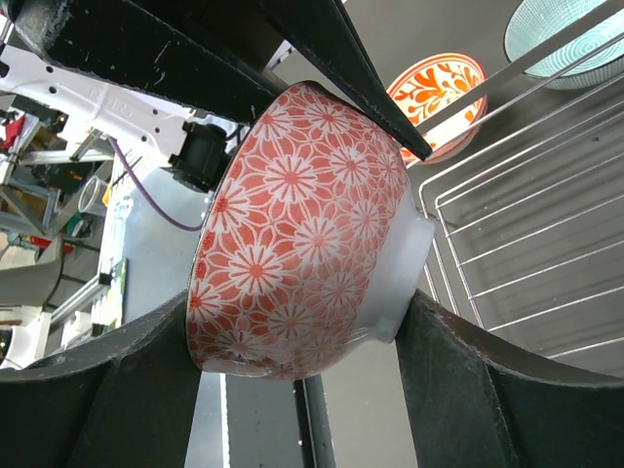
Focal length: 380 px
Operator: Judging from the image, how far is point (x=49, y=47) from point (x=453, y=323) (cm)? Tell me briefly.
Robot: Point (x=49, y=47) and point (x=453, y=323) sit about 11.5 cm from each other.
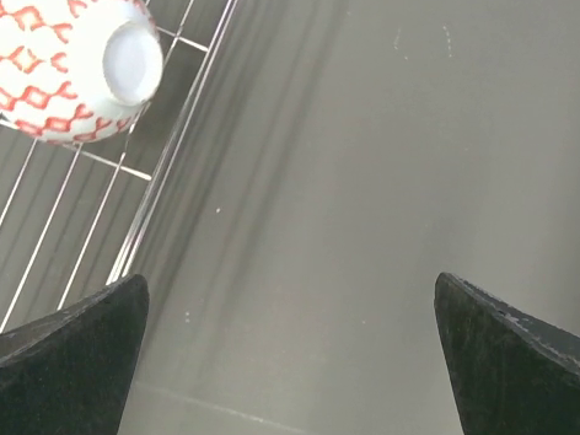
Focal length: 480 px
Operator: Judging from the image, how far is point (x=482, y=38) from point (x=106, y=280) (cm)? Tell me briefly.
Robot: Point (x=482, y=38) and point (x=106, y=280) sit about 38.6 cm from each other.
